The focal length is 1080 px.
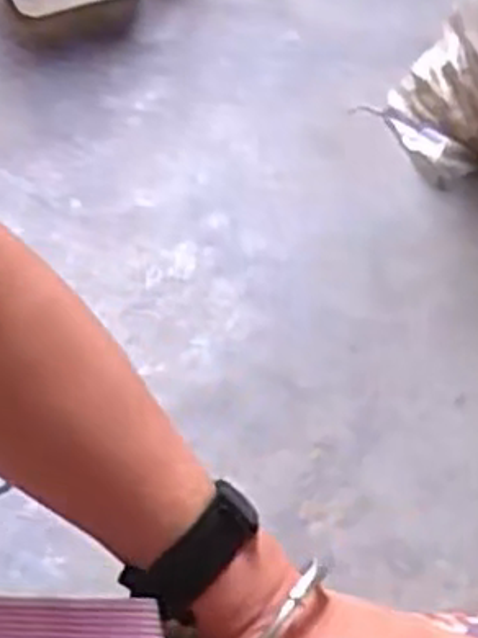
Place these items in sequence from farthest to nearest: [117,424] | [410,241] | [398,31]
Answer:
1. [398,31]
2. [410,241]
3. [117,424]

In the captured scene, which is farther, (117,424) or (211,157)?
(211,157)

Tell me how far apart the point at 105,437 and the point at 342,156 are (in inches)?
36.42

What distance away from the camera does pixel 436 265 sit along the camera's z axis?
1176 mm

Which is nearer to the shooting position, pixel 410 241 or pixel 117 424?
pixel 117 424

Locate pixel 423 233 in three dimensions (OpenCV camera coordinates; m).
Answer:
(0.198, -0.092, 1.188)

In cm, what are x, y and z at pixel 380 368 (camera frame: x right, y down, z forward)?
(14.2, 5.1, 109.5)

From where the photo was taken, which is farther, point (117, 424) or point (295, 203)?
point (295, 203)

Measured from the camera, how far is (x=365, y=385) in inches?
43.10

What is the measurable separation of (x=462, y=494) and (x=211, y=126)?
551 mm

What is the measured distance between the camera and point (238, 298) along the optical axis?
113.7 cm

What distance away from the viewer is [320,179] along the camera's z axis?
1262 millimetres

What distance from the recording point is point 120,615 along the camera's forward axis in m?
0.417

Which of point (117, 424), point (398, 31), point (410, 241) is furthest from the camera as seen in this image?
point (398, 31)

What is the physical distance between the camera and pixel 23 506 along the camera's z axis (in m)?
0.995

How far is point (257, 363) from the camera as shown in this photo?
3.666 feet

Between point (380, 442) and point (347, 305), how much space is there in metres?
0.159

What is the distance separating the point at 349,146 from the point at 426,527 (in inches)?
19.35

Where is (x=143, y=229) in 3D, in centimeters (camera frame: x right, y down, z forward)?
(-10.9, -10.0, 122.3)

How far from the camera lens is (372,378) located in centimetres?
109.4

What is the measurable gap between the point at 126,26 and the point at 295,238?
0.438 meters

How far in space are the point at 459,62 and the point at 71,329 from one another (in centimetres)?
101.4

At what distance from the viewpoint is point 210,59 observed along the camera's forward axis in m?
1.395
